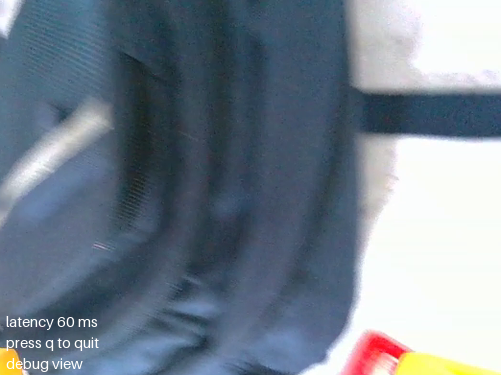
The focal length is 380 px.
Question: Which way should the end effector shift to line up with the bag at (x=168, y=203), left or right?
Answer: left

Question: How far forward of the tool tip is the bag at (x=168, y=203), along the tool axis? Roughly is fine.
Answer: 0.07 meters

